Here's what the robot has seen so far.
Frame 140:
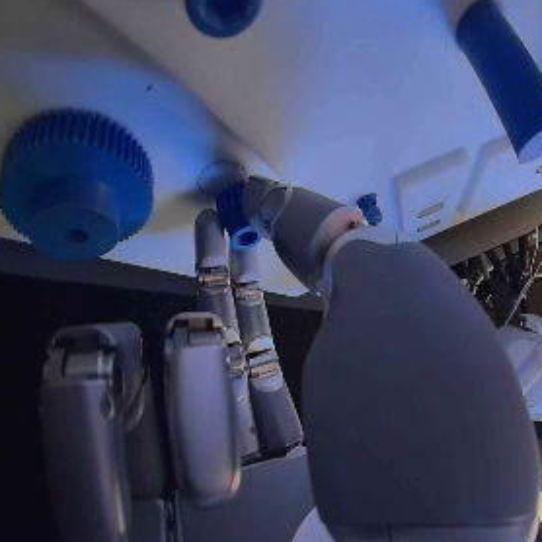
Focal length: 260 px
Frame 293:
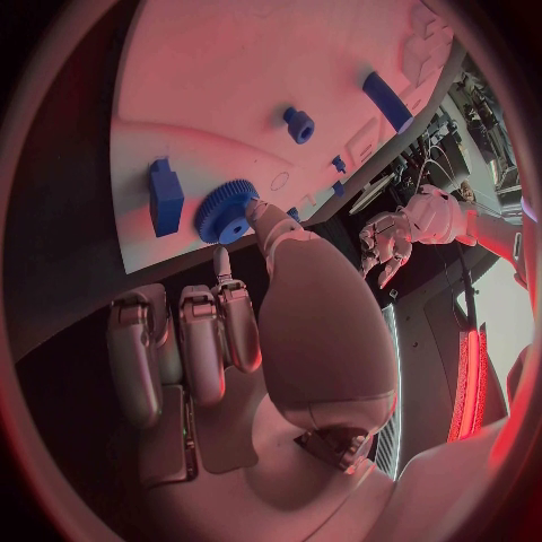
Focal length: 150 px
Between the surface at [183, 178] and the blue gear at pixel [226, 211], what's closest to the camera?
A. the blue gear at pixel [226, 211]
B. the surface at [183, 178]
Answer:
B. the surface at [183, 178]
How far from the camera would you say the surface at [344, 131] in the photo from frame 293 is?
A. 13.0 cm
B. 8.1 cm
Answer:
A. 13.0 cm
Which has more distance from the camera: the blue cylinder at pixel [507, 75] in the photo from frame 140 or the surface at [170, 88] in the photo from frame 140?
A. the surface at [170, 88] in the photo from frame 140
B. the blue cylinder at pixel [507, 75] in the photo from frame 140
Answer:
A. the surface at [170, 88] in the photo from frame 140
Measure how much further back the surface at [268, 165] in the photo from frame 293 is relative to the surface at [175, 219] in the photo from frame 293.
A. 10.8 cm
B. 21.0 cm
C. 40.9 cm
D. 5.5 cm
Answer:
D. 5.5 cm
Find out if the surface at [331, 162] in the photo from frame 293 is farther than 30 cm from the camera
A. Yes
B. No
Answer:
B. No
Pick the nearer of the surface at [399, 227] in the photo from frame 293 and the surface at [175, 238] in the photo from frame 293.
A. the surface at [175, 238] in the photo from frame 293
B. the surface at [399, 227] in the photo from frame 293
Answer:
A. the surface at [175, 238] in the photo from frame 293
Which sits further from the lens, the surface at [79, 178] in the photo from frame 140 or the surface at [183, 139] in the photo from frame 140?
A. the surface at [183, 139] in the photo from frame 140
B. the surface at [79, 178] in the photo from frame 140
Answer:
A. the surface at [183, 139] in the photo from frame 140
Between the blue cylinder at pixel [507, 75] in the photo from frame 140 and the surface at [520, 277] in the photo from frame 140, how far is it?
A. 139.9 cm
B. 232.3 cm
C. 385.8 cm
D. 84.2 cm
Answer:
D. 84.2 cm
